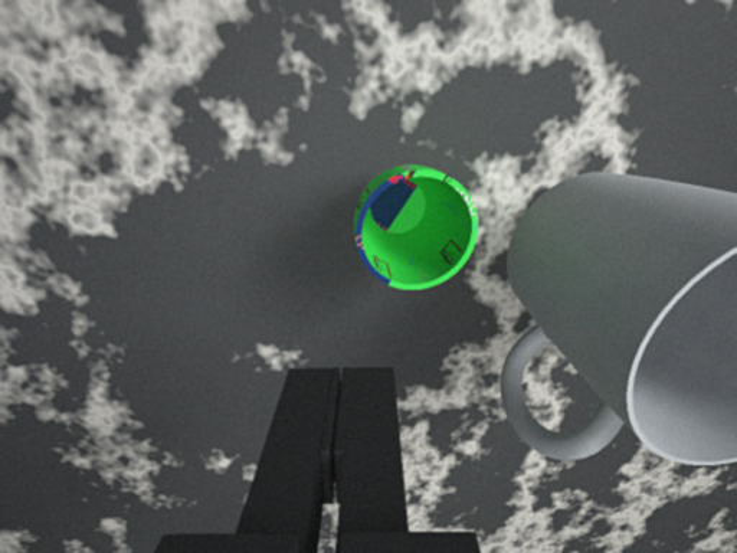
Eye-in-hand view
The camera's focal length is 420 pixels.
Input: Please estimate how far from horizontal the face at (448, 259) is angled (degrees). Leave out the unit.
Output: 87
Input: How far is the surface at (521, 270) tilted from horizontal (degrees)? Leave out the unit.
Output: 86
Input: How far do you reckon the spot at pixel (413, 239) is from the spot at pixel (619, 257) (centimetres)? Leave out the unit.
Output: 8.2
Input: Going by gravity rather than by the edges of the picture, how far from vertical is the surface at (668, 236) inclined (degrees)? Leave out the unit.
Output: 1
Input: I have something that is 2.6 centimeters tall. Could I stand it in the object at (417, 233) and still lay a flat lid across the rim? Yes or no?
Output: Yes.
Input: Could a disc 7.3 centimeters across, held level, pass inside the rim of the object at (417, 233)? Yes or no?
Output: No.
